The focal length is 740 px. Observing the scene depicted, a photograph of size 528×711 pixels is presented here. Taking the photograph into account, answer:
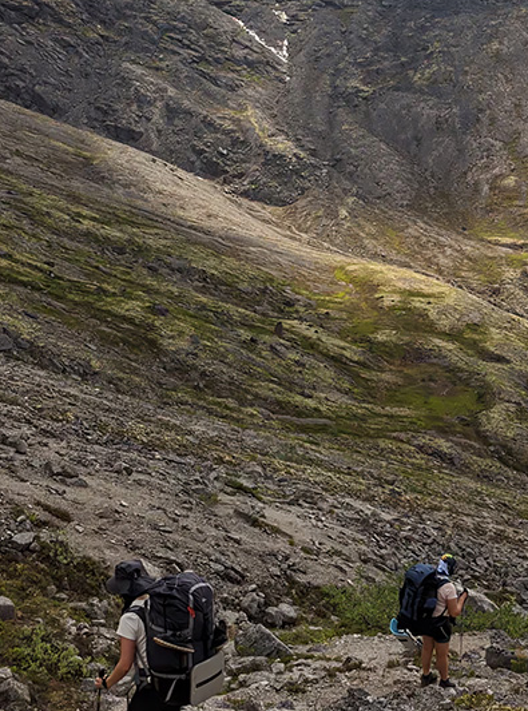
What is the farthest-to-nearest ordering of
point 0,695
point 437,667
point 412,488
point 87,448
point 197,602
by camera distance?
1. point 412,488
2. point 87,448
3. point 437,667
4. point 0,695
5. point 197,602

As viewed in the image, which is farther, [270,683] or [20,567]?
[20,567]

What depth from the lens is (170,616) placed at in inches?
405

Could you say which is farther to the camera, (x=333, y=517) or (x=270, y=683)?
(x=333, y=517)

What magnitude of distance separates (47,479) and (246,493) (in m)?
10.2

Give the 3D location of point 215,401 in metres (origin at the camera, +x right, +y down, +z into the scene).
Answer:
(-3.84, 3.99, 61.70)

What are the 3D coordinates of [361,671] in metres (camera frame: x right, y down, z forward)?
(2.46, 7.97, 18.04)

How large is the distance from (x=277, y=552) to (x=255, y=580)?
105 inches

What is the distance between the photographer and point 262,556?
26046 mm

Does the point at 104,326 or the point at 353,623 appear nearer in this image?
the point at 353,623

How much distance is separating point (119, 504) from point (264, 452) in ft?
72.4

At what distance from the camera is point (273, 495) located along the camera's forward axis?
35016mm

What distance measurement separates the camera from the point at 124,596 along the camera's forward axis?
11225 millimetres

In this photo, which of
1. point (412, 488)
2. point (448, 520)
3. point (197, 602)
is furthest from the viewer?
point (412, 488)

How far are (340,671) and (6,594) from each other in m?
8.29

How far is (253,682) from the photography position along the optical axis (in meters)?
16.3

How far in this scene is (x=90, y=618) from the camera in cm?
1824

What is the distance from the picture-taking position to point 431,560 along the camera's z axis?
3130cm

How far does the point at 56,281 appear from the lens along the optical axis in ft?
260

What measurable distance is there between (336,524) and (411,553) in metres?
3.60

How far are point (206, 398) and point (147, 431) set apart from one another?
2032 cm

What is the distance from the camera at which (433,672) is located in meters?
17.9

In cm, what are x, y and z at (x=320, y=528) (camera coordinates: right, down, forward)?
(246, 753, 3139)
